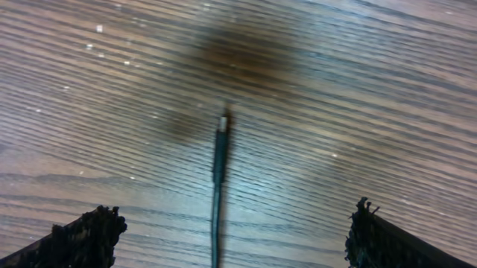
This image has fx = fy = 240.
The lateral shift required before the jaws line up with the charger at (217, 205) is 1.1 cm left.
The approach-axis offset between the TCP and the charger at (217, 205) is 3.7 cm.
